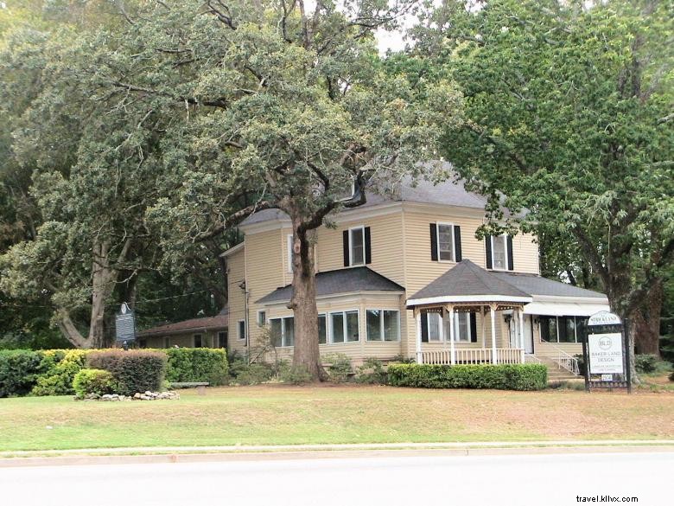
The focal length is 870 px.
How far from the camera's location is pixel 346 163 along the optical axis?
30.3 meters

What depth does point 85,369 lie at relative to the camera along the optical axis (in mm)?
24344

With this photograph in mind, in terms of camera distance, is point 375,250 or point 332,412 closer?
point 332,412

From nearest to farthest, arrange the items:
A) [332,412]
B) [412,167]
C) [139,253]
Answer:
[332,412], [412,167], [139,253]

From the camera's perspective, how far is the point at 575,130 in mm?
29703

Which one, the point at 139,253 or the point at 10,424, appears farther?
the point at 139,253

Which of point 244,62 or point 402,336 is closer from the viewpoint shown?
point 244,62

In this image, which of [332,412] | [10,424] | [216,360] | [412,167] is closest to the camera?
[10,424]

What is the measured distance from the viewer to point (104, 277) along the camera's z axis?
39.8m

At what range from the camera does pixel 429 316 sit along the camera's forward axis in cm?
3712

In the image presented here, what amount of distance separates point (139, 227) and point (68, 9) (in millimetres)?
9736

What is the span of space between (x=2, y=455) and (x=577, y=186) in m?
20.8

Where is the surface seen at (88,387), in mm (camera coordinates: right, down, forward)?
(-6736, 3655, 23688)

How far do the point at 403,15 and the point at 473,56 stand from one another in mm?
3426

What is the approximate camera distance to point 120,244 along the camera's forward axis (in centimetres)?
3853

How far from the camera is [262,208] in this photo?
32.2 meters

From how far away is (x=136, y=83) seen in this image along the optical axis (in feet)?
105

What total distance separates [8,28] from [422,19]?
19.8m

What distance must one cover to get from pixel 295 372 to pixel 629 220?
13.0 m

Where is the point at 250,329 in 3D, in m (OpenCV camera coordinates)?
(-4.22, 3.70, 42.47)

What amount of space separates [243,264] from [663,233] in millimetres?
22532

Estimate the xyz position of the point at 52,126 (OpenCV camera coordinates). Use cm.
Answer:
(-1057, -468, 3244)

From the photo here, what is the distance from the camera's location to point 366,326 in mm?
36594
